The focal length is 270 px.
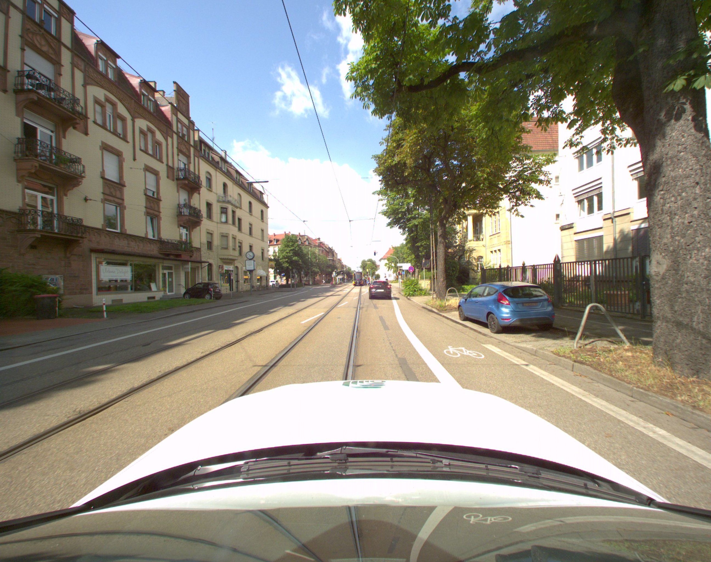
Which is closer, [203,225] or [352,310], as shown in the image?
[352,310]

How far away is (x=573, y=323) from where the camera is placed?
8163 mm

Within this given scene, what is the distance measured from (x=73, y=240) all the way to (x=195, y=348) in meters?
16.4

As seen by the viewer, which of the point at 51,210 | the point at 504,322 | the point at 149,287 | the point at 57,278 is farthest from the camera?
the point at 149,287

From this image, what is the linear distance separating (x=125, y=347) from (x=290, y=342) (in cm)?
413

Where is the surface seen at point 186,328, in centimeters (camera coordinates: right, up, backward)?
(-617, -172, -942)

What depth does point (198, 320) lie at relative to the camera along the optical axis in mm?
11338

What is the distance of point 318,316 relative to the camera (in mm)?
11496

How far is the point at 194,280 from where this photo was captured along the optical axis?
28.0m

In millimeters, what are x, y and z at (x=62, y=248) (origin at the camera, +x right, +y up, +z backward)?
(-17236, 1750, -15393)

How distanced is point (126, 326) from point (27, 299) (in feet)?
20.4

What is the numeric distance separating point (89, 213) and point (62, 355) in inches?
640

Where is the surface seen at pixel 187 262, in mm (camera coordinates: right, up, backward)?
(-17155, 1686, -26356)

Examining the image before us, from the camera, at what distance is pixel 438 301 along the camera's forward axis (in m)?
14.1

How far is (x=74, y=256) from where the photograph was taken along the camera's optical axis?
630 inches

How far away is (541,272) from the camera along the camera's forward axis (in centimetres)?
1306

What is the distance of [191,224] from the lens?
27.0 m

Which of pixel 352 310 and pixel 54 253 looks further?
pixel 54 253

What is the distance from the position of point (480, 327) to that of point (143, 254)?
23451 mm

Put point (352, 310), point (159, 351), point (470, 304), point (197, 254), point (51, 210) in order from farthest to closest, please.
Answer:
point (197, 254) > point (51, 210) > point (352, 310) > point (470, 304) > point (159, 351)

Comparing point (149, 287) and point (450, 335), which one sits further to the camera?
point (149, 287)

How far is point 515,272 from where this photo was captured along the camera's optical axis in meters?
15.4

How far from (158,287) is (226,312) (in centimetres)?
1332
